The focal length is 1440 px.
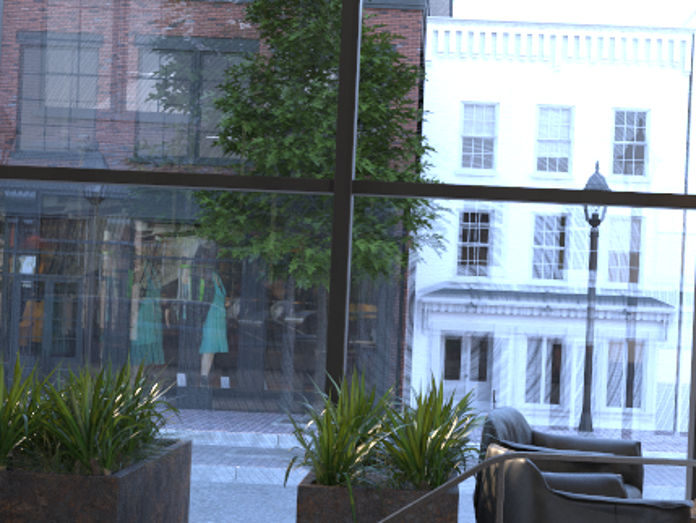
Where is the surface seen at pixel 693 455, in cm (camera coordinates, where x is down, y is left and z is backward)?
(108, -192, -789)

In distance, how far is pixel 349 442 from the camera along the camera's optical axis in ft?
21.0

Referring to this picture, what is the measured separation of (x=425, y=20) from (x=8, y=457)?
20.9 meters

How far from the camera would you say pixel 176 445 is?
7.70 m

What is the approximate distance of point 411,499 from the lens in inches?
243

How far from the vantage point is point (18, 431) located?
253 inches

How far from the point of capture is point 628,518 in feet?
19.1

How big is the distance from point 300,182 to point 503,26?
17635 millimetres

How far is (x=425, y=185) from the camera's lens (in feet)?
26.6

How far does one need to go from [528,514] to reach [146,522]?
201 cm

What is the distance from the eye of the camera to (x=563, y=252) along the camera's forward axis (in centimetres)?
2509

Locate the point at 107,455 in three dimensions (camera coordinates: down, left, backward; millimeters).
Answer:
(854, 1053, -6353)

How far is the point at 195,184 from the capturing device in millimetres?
8178

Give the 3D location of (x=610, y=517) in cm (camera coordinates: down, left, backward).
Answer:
(105, -108, -583)

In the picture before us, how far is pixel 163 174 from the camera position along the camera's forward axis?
819 centimetres
